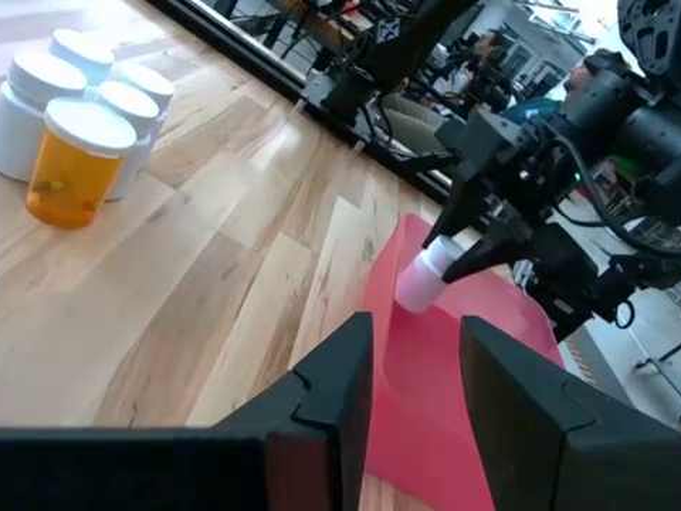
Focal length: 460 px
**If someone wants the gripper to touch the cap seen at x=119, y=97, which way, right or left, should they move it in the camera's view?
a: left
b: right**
a

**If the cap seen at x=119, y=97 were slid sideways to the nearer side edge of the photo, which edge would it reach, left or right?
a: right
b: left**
b

